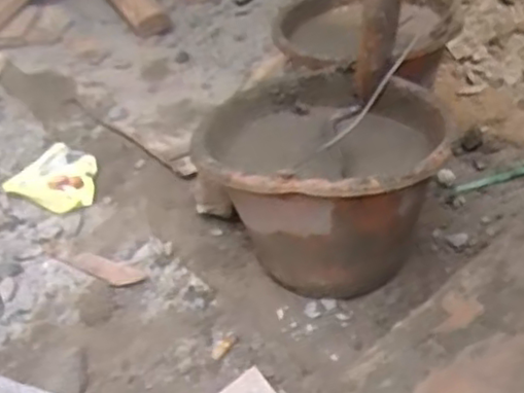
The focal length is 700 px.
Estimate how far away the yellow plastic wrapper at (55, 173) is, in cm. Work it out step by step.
Edges: (19, 172), (92, 203)
Physical size ≈ 11.4 cm
Size in pixels = √((92 - 19)² + (203 - 172)²) = 79 px
Depth = focal length · physical size / size in pixels = 700 · 11.4 / 79 = 101.0 cm
